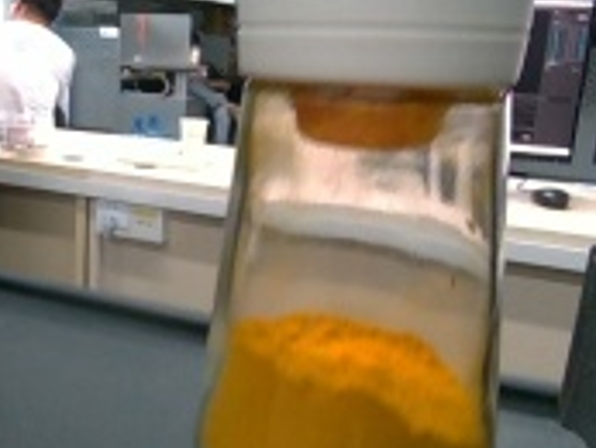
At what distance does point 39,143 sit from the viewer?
188.3 cm

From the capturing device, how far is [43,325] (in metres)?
0.25

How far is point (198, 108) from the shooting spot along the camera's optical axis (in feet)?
15.84

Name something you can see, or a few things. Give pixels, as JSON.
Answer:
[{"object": "orange jar", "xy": [370, 218]}]

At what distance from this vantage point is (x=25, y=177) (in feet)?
5.18

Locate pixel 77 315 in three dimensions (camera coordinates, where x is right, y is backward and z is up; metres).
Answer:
(-0.079, -0.260, -0.033)

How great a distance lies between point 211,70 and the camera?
5334 mm

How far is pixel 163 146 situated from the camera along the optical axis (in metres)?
1.90

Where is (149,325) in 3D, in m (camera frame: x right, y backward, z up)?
(-0.052, -0.258, -0.036)

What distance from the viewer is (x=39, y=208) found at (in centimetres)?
162.6

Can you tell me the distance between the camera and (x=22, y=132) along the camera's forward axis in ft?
5.76
